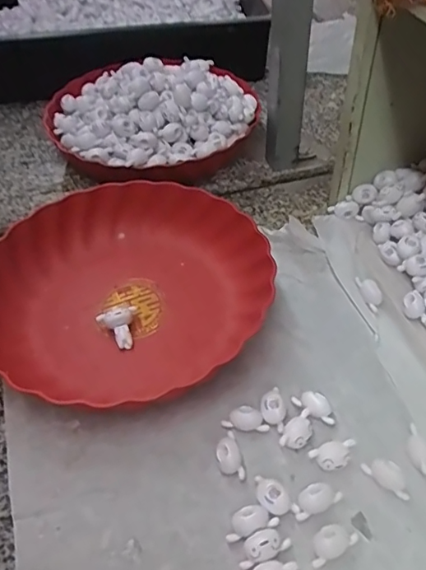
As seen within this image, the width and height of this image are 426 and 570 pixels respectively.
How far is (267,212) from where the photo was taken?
561mm

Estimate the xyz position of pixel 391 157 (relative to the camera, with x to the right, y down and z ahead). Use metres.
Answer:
(0.173, -0.123, 0.494)

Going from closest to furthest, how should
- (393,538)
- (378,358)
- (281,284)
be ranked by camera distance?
(393,538)
(378,358)
(281,284)

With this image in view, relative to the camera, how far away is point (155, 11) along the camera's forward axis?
2.720 ft

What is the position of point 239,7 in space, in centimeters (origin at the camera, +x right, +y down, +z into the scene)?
(4.5, -46.1, 84.9)

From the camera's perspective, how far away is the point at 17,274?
18.65 inches

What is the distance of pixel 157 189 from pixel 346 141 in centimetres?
19.4

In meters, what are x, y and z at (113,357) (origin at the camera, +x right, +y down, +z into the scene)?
(-0.083, 0.060, 0.434)

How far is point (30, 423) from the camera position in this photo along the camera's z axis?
1.310 feet

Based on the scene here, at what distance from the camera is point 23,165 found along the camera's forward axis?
2.063 feet

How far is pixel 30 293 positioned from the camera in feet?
1.55

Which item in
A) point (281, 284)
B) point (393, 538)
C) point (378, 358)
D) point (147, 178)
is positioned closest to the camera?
point (393, 538)

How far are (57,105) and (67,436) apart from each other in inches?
16.93

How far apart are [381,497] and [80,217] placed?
363mm

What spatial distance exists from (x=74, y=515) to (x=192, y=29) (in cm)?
57.5

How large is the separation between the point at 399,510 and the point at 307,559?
6.9cm

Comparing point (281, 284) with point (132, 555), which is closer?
point (132, 555)

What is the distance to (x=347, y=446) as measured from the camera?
360 mm

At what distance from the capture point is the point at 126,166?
54.1 cm

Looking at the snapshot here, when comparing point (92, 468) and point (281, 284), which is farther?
point (281, 284)

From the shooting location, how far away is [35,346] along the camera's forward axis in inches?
17.39

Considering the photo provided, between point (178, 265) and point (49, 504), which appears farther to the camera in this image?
point (178, 265)

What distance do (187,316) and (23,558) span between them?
0.717 feet
